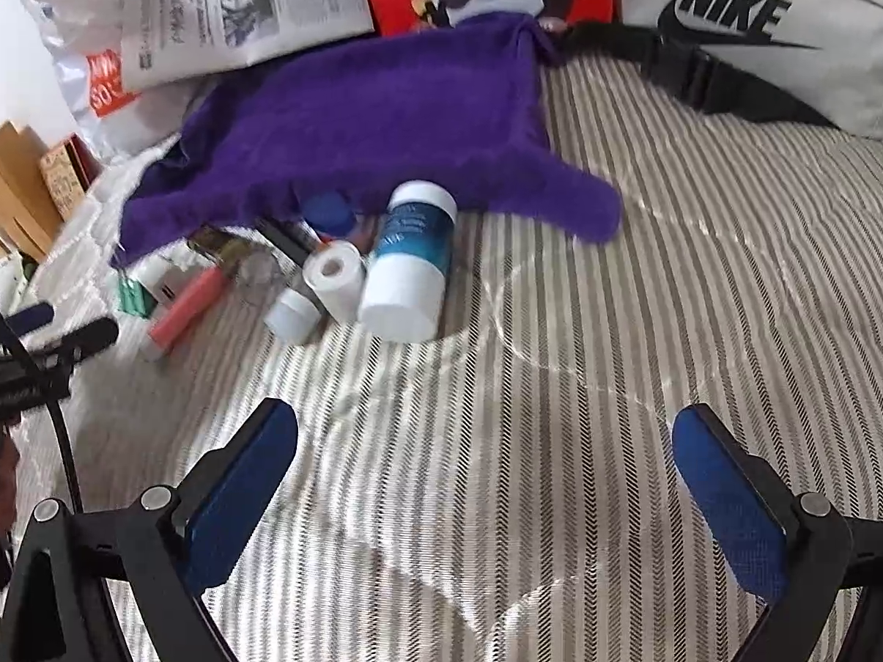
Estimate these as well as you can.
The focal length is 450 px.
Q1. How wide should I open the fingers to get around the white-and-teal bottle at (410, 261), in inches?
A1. 1.5 inches wide.

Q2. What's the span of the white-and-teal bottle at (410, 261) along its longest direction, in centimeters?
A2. About 8.2 centimeters, I think.

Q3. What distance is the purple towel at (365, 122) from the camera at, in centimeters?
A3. Roughly 33.5 centimeters from the viewpoint.

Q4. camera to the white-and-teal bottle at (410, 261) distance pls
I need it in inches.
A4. That's 7.7 inches.

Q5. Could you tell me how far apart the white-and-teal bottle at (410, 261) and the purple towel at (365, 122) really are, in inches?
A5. Around 7.6 inches.

